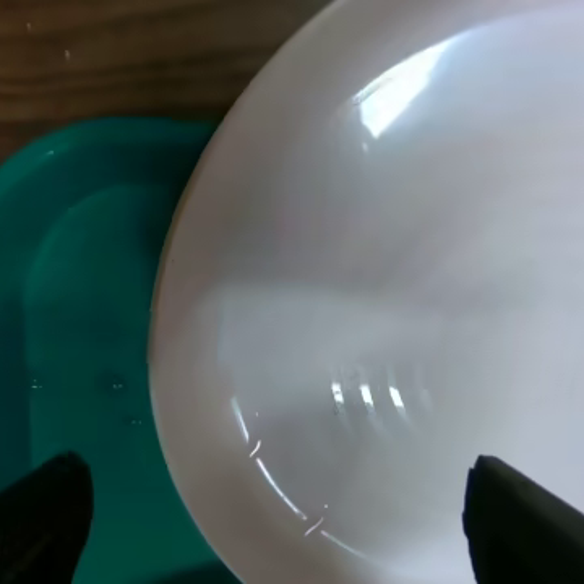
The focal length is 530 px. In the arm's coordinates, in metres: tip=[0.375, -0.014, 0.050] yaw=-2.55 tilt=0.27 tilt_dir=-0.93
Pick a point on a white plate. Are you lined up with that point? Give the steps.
White plate: pixel (487, 205)
Where the gripper would land: (277, 392)
Offset right in the image ≈ 0.050 m
Offset up in the image ≈ 0.048 m
Image right, in the arm's axes = (cos(yaw), sin(yaw)) = (cos(-2.55), sin(-2.55)) = (-0.830, -0.558)
Image up, in the arm's axes = (-sin(yaw), cos(yaw)) = (0.558, -0.830)
Move = offset right × image right + offset up × image up = 0.050 × (-0.830, -0.558) + 0.048 × (0.558, -0.830) = (-0.015, -0.068) m
Target = tip + move = (0.375, -0.014) + (-0.015, -0.068) = (0.360, -0.082) m
Distance to move = √((-0.015)² + (-0.068)²) = 0.070 m
Lined up (within 0.02 m)? 0.070 ≥ 0.02, so no
